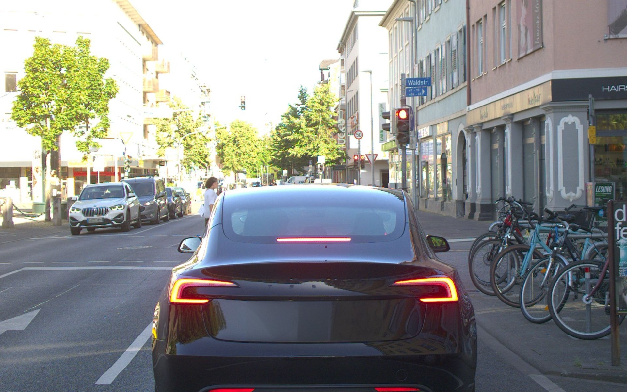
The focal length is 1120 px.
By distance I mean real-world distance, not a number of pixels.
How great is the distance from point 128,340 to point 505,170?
28140 mm

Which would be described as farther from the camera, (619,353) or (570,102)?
(570,102)

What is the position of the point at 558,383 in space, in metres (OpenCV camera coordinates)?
(1.84, 1.41, 8.31)

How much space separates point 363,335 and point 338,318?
0.17 m

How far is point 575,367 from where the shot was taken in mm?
8706

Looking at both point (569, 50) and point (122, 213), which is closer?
point (569, 50)

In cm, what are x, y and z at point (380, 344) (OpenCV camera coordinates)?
(36, 78, 579)

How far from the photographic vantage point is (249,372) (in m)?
5.74

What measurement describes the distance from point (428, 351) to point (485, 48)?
34.1m

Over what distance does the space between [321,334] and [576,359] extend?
4171 mm

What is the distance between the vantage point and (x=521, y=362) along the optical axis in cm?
926

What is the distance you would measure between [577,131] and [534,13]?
474 cm

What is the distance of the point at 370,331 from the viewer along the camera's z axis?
5.76 meters

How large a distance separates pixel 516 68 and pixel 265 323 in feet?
93.2

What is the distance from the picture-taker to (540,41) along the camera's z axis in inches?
1166

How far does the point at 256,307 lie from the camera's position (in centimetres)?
579

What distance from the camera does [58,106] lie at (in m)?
44.5

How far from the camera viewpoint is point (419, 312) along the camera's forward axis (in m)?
5.53

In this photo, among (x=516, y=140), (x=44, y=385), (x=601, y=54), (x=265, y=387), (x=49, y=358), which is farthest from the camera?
(x=516, y=140)

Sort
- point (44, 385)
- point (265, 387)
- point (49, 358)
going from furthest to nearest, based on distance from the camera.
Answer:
1. point (49, 358)
2. point (44, 385)
3. point (265, 387)

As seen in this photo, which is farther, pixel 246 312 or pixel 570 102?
pixel 570 102

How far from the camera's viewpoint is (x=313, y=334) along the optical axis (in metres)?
5.74

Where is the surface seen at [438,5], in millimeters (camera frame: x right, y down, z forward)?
(5796, -8440, 50926)
